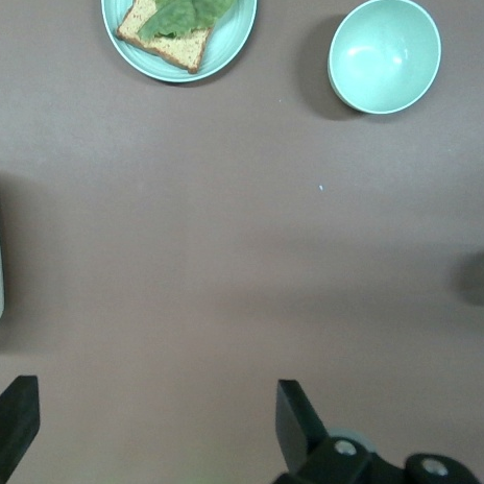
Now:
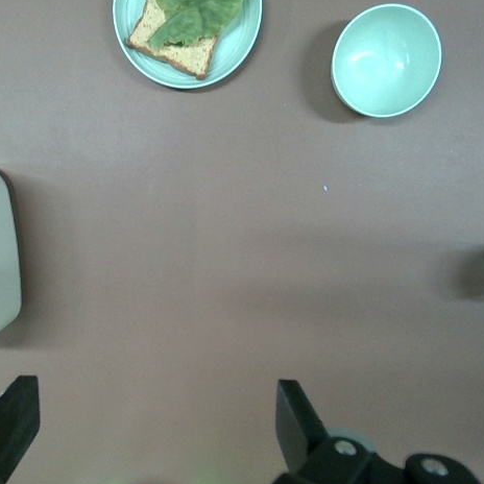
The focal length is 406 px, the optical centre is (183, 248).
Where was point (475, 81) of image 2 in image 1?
[473, 79]
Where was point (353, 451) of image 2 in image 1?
on the gripper
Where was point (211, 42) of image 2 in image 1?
[204, 34]
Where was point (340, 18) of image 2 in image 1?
[337, 11]
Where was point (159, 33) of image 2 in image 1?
[149, 24]
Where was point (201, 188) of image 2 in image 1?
[193, 186]
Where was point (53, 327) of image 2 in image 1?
[38, 330]
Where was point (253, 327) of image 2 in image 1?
[247, 330]
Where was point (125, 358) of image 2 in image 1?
[113, 363]
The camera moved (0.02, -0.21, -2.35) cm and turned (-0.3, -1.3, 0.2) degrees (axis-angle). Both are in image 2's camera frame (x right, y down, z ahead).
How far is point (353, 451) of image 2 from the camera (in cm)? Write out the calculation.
Match in image 1: it moves with the camera, so can't triangulate
Depth by eye ≈ 10.2 cm
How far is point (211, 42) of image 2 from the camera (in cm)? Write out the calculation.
Match in image 1: (204, 34)
Lens distortion: small
Without the rotation = (204, 34) rotated by (0.3, 1.3, -0.2) degrees = (213, 31)
Disparity in y = 31 − 42 = -11 px
Pixels from centre = 31 − 248 = -217 px
Depth = (focal length × move down − pixels from centre × move ahead) ÷ disparity = (406 × (-0.21) − (-217) × (-2.35)) ÷ (-11) = (-85.26 − 509.95) ÷ (-11) = -595.21 ÷ (-11) = 54.1 cm
